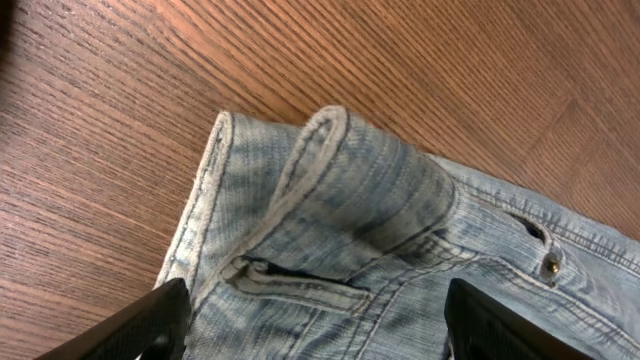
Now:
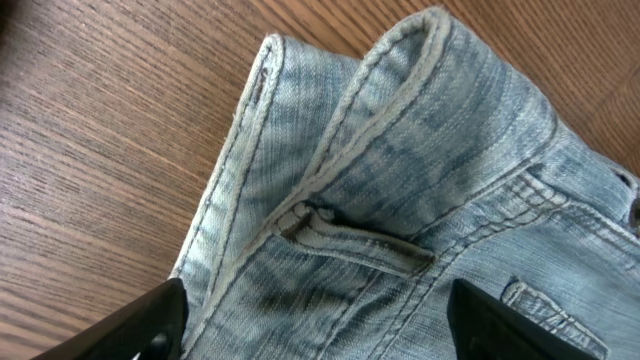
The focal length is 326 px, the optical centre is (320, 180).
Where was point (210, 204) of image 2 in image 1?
[175, 260]
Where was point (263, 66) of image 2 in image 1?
[219, 137]
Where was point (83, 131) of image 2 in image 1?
[53, 199]
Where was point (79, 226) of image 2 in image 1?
[48, 287]
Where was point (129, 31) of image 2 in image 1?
[98, 110]
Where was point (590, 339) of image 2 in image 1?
out of view
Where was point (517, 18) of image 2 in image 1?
[448, 81]
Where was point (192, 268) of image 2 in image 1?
hidden
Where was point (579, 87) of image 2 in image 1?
[510, 135]
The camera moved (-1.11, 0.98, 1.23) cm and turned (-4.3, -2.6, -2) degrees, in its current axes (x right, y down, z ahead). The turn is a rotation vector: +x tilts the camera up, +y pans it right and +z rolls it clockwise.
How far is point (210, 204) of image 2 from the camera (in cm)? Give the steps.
Match in image 1: (175, 260)
Lens distortion: small
Corrected for the turn = (175, 260) rotated by (4.3, 2.6, 2) degrees = (192, 229)
Disparity in y = 229 - 204 = 25 px
Pixels from centre = 229 - 180 = 49 px
Depth = (focal length * move down - pixels from centre * move ahead) / disparity = (326 * 0.98 - 49 * 1.23) / 25 = (319.48 - 60.27) / 25 = 259.21 / 25 = 10.4 cm
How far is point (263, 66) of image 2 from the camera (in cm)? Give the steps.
Match in image 1: (219, 137)
Lens distortion: small
Corrected for the turn = (219, 137) rotated by (4.3, 2.6, 2) degrees = (236, 109)
Disparity in y = 109 - 66 = 43 px
Pixels from centre = 109 - 180 = -71 px
Depth = (focal length * move down - pixels from centre * move ahead) / disparity = (326 * 0.98 - (-71) * 1.23) / 43 = (319.48 - (-87.33)) / 43 = 406.81 / 43 = 9.5 cm
